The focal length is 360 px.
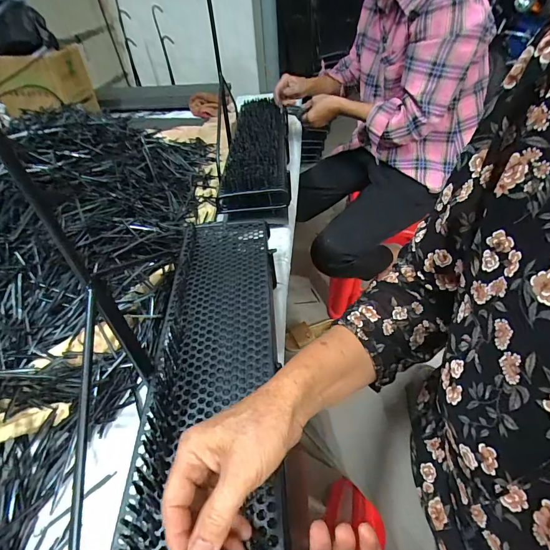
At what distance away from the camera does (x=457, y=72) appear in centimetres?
83.3

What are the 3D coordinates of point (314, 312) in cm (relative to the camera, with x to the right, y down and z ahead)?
(15.9, 14.9, 145.8)

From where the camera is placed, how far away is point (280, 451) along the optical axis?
254 millimetres

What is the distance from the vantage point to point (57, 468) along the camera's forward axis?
42.3 cm

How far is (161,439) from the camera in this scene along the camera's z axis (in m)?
0.35

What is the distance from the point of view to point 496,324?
241 millimetres

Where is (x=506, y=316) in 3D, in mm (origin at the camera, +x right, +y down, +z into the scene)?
(151, 27, 236)

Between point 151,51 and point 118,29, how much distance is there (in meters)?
0.18

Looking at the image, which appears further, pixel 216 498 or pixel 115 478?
pixel 115 478

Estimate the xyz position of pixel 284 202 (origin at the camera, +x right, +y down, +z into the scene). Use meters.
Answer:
(0.019, -0.153, 0.761)

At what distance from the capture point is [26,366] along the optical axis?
1.599 ft

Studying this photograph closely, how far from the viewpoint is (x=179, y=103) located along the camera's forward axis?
150.1 cm

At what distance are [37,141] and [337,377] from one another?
2.328 feet

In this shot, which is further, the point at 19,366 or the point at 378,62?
the point at 378,62

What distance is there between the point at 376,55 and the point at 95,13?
1471 millimetres

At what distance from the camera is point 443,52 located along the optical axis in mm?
813

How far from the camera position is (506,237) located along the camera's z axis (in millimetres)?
244

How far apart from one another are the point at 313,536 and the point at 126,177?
30.11 inches

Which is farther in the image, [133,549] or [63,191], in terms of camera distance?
[63,191]

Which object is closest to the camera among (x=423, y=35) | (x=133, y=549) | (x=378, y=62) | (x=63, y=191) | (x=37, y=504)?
(x=133, y=549)

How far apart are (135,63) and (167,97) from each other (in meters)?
0.85

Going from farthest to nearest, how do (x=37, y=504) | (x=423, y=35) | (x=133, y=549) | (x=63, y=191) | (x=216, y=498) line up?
(x=423, y=35) → (x=63, y=191) → (x=37, y=504) → (x=133, y=549) → (x=216, y=498)

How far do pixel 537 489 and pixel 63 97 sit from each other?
5.156 feet
